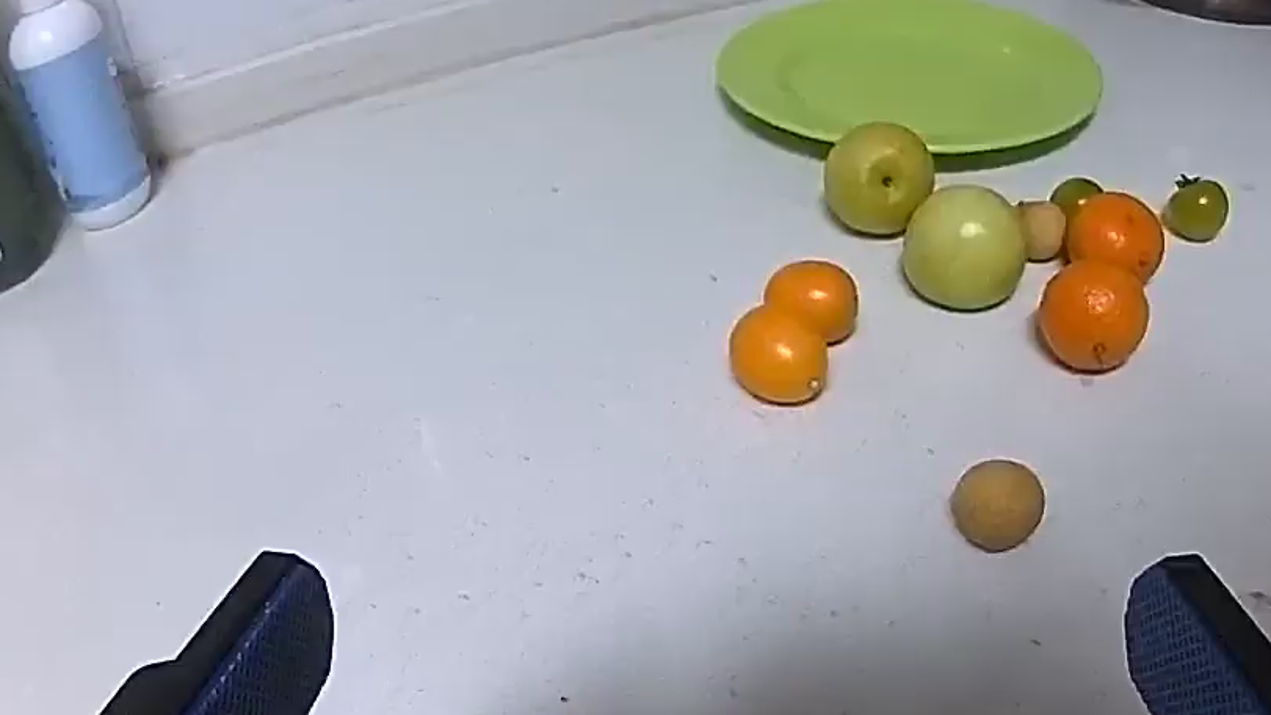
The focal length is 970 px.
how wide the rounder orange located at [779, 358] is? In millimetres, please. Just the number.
34

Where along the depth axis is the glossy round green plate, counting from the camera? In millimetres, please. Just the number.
559

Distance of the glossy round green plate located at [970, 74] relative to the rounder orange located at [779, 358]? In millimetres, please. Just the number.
302

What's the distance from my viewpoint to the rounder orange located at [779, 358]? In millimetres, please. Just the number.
331

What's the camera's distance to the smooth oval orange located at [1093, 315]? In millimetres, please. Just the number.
328

